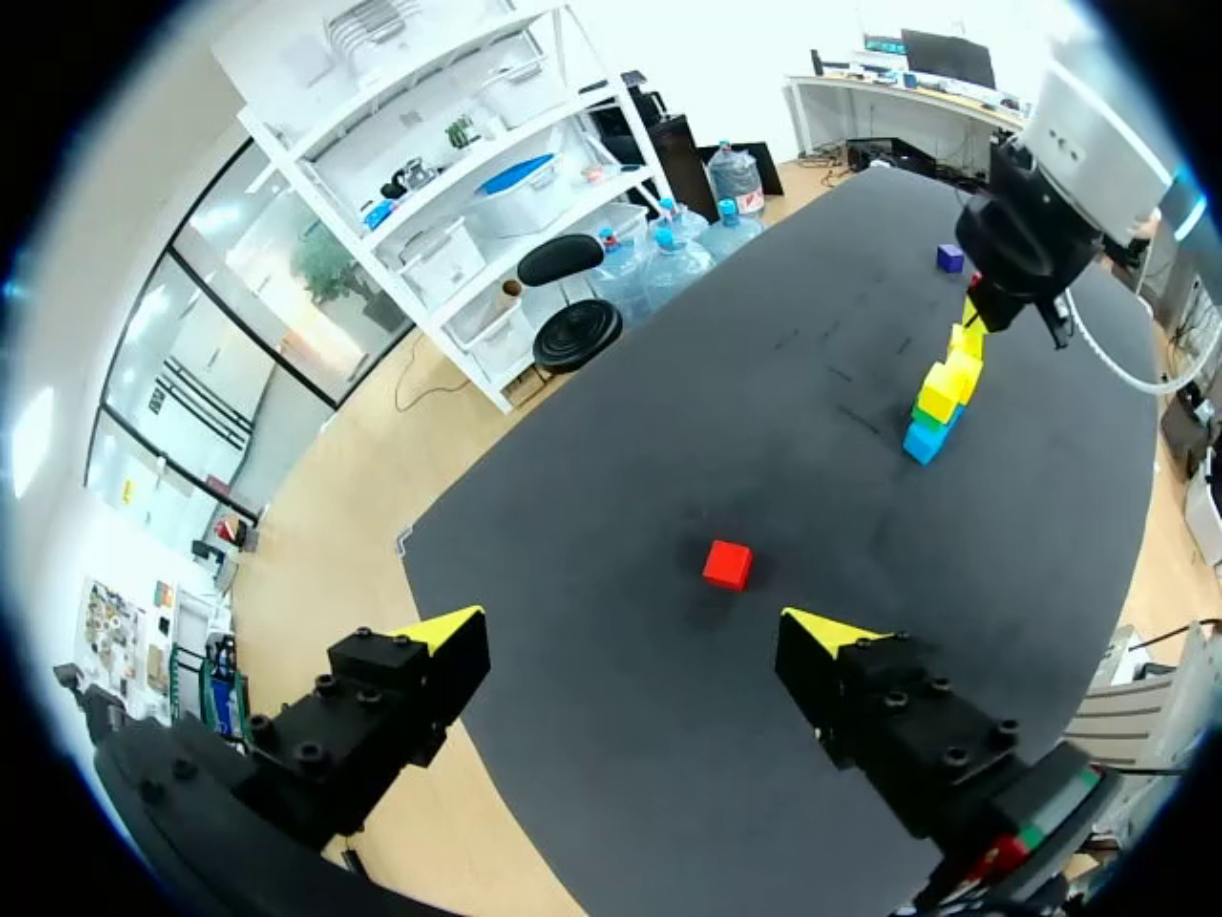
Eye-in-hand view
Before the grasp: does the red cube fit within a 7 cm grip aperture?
Yep
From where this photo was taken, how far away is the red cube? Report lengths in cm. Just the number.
30.1
